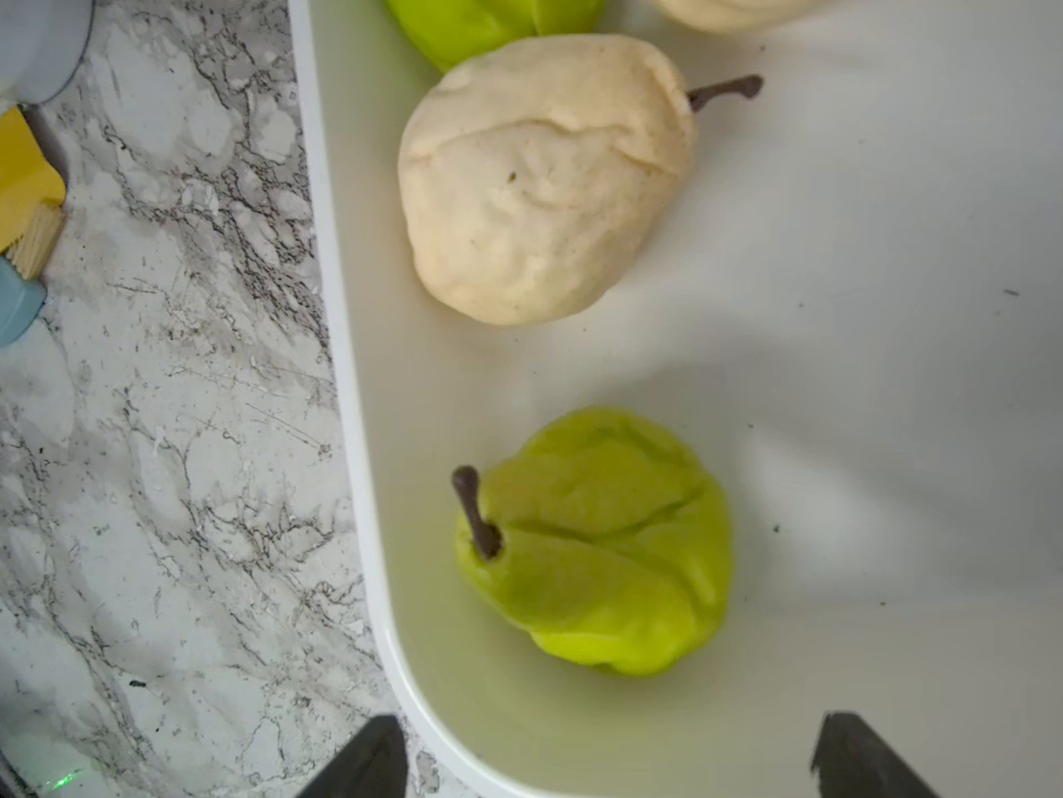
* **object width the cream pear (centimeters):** 6.7
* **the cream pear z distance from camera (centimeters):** 13.4
